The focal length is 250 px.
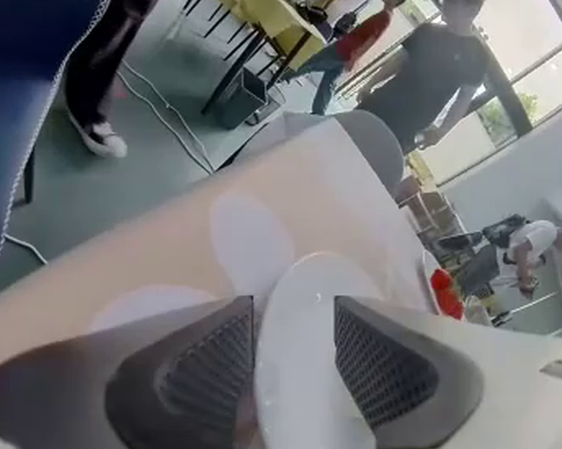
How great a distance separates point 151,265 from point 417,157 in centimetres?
434.2

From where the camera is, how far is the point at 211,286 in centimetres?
10.4

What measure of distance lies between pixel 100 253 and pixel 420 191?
11.739ft

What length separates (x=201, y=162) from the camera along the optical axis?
1145 millimetres

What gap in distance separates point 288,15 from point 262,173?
3.666 feet

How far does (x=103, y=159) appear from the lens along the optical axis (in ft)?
2.656

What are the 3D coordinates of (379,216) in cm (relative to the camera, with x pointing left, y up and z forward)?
(-12.6, 0.8, 30.0)

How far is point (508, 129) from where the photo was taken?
286.4cm

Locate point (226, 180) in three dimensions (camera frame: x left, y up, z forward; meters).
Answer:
(0.031, 0.025, 0.137)

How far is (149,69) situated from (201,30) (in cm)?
89.4

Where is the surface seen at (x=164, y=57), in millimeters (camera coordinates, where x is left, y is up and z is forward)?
(722, 964, 1195)

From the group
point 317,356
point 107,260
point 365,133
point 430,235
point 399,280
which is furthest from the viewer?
point 430,235

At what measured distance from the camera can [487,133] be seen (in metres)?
3.047

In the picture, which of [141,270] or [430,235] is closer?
[141,270]

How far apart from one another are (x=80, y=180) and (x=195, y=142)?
571mm

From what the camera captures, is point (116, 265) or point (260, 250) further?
point (260, 250)

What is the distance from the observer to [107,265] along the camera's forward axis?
0.253 ft

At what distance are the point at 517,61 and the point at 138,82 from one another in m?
4.920

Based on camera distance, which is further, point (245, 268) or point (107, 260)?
point (245, 268)

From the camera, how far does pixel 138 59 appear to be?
1.049 metres

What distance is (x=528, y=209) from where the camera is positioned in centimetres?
314.0

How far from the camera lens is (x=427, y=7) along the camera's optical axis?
96.76 inches

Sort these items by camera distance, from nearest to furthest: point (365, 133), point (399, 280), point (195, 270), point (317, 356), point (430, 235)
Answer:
1. point (195, 270)
2. point (317, 356)
3. point (399, 280)
4. point (365, 133)
5. point (430, 235)
